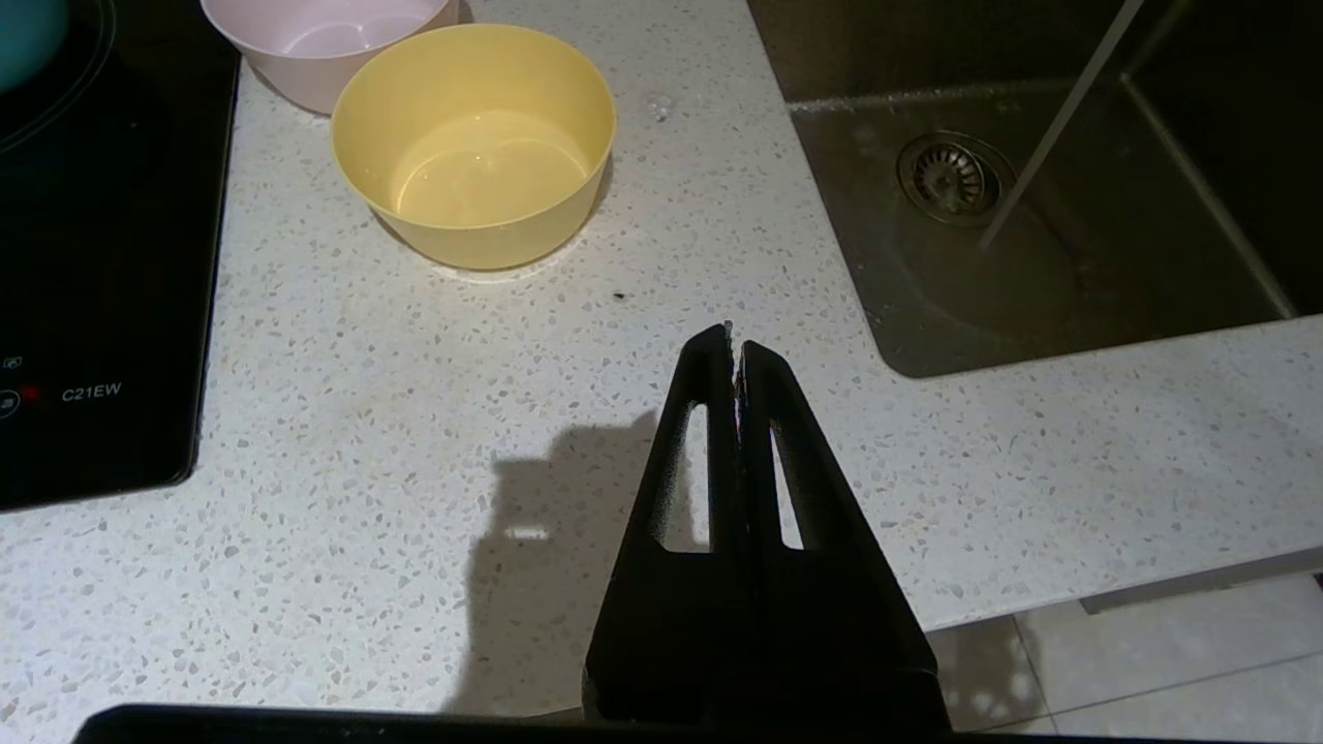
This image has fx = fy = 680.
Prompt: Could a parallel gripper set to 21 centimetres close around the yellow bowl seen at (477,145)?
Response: yes

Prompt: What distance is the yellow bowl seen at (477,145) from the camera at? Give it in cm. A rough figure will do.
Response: 34 centimetres

